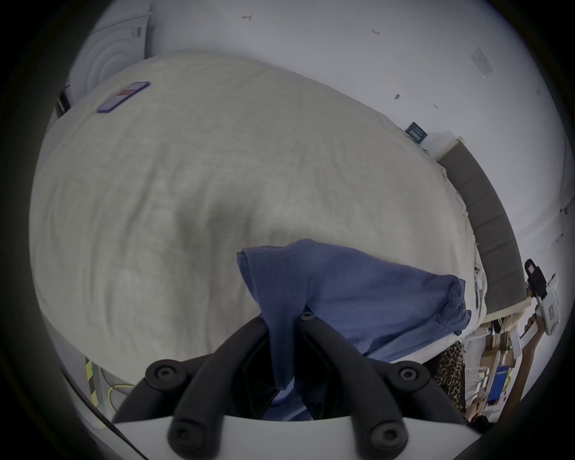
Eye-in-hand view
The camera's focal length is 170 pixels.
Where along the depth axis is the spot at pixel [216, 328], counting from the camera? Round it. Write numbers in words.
Fourteen centimetres

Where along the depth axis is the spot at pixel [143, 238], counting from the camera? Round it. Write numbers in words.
Fourteen centimetres

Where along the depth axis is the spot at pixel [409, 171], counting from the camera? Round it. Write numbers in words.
Forty-eight centimetres

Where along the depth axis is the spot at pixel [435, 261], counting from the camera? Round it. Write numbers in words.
Thirty-four centimetres

